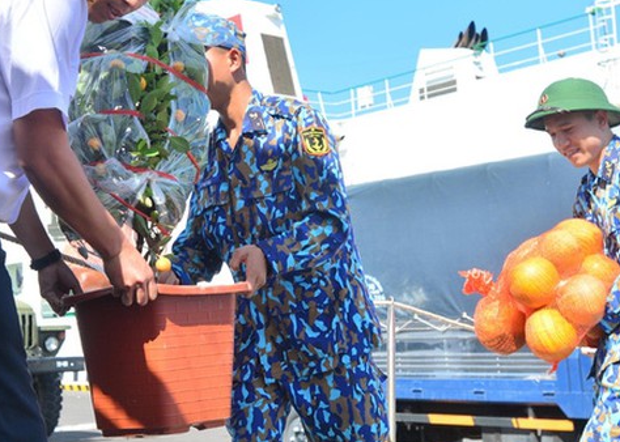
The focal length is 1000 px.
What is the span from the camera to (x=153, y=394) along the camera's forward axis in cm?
249

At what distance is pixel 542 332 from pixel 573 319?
0.39ft

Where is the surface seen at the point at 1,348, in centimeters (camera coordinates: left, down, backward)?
(60, 25, -195)

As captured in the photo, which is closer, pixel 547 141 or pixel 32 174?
pixel 32 174

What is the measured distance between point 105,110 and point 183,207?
355mm

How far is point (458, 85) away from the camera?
19527mm

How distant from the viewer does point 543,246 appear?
3.69 meters

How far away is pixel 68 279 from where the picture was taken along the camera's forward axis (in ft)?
8.67

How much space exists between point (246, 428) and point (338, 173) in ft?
2.82

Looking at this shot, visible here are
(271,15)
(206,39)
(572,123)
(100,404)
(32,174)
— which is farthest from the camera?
(271,15)

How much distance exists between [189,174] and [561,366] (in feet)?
15.1

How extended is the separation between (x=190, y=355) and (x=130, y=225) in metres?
0.41

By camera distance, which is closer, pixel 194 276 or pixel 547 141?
pixel 194 276

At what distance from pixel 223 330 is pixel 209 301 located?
4.0 inches

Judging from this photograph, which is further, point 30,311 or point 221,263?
point 30,311

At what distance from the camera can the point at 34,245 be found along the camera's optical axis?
257 centimetres

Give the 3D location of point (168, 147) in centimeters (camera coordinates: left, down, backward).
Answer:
(39, -20, -271)

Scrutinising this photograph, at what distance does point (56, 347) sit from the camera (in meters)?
12.1

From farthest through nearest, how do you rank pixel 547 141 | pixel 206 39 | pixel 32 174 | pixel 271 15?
pixel 271 15 > pixel 547 141 > pixel 206 39 > pixel 32 174

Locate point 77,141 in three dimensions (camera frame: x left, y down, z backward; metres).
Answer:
(0.61, -0.21, -2.59)

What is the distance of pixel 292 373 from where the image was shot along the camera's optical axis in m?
3.21

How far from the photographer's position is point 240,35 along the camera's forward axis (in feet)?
10.7

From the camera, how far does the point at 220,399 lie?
264 centimetres
